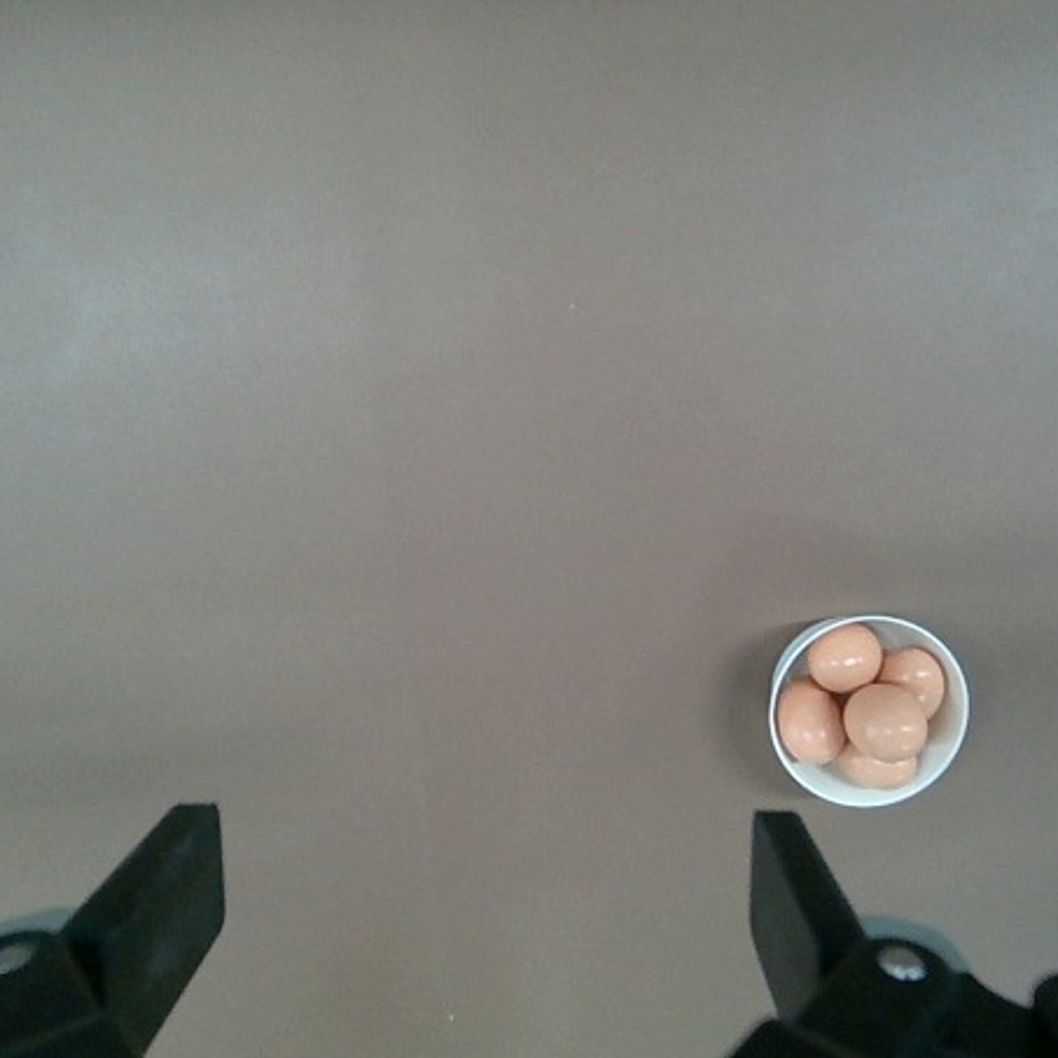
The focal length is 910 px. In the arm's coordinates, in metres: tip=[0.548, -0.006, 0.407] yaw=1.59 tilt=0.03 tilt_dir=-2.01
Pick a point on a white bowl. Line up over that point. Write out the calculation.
White bowl: at (825, 783)
Going straight down, the gripper lands at: (547, 529)
Gap right in the picture ~ 0.165 m
Gap up in the picture ~ -0.150 m
Picture right, in the arm's axes = (cos(yaw), sin(yaw)) = (cos(1.59), sin(1.59)) = (-0.019, 1.000)
Picture up, in the arm's axes = (-sin(yaw), cos(yaw)) = (-1.000, -0.019)
Move = gap right * picture right + gap up * picture up = 0.165 * (-0.019, 1.000) + (-0.150) * (-1.000, -0.019) = (0.147, 0.168) m
New position = tip + move = (0.548, -0.006) + (0.147, 0.168) = (0.695, 0.162) m
Length of the move = sqrt(0.147**2 + 0.168**2) = 0.223 m
Lined up to begin with (within 0.02 m)? 0.223 >= 0.02, so no
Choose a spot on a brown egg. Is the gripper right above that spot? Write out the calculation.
Brown egg: at (846, 655)
Going straight down, the gripper lands at: (547, 529)
Gap right in the picture ~ 0.174 m
Gap up in the picture ~ -0.069 m
Picture right, in the arm's axes = (cos(yaw), sin(yaw)) = (cos(1.59), sin(1.59)) = (-0.019, 1.000)
Picture up, in the arm's axes = (-sin(yaw), cos(yaw)) = (-1.000, -0.019)
Move = gap right * picture right + gap up * picture up = 0.174 * (-0.019, 1.000) + (-0.069) * (-1.000, -0.019) = (0.066, 0.175) m
New position = tip + move = (0.548, -0.006) + (0.066, 0.175) = (0.614, 0.169) m
Length of the move = sqrt(0.066**2 + 0.175**2) = 0.187 m
Lined up (within 0.02 m)? 0.187 >= 0.02, so no
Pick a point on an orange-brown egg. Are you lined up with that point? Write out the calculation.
Orange-brown egg: at (884, 713)
Going straight down, the gripper lands at: (547, 529)
Gap right in the picture ~ 0.190 m
Gap up in the picture ~ -0.099 m
Picture right, in the arm's axes = (cos(yaw), sin(yaw)) = (cos(1.59), sin(1.59)) = (-0.019, 1.000)
Picture up, in the arm's axes = (-sin(yaw), cos(yaw)) = (-1.000, -0.019)
Move = gap right * picture right + gap up * picture up = 0.190 * (-0.019, 1.000) + (-0.099) * (-1.000, -0.019) = (0.095, 0.192) m
New position = tip + move = (0.548, -0.006) + (0.095, 0.192) = (0.643, 0.186) m
Length of the move = sqrt(0.095**2 + 0.192**2) = 0.214 m
Lined up (within 0.02 m)? 0.214 >= 0.02, so no
